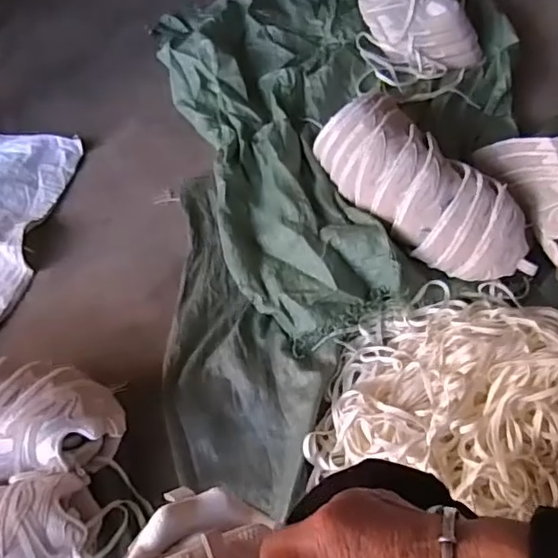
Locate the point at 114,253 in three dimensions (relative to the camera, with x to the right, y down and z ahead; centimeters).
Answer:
(-29.9, -4.5, 113.6)

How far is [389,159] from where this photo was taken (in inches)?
36.86

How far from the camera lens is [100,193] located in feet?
4.054

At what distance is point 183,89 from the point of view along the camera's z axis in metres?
1.326

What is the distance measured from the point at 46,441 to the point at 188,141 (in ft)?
2.319

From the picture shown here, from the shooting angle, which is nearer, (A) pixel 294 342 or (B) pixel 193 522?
(B) pixel 193 522

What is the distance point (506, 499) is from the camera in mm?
690

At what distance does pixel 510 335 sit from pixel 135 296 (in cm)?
63.3

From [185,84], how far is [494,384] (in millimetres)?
944

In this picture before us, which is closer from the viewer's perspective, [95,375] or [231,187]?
[95,375]

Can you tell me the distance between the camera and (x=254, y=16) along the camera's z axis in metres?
1.399

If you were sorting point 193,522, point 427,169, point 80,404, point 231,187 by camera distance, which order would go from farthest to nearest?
point 231,187, point 427,169, point 80,404, point 193,522

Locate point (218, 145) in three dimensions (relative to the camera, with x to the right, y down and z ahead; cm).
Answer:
(-11.4, -26.4, 120.0)

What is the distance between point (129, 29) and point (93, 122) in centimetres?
28.1

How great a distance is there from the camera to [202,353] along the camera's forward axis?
37.84 inches

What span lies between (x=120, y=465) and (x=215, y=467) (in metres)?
0.135

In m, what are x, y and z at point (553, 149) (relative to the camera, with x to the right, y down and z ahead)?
(0.445, -0.208, 0.913)

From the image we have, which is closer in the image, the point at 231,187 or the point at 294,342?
the point at 294,342

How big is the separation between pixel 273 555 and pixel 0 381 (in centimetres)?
60.9

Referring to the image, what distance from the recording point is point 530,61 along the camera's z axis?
124.6cm

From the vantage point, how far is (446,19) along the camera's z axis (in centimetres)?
123.5

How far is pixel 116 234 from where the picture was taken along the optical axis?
3.820 ft

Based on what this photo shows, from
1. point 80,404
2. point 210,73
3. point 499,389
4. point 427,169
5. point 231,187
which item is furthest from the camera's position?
point 210,73
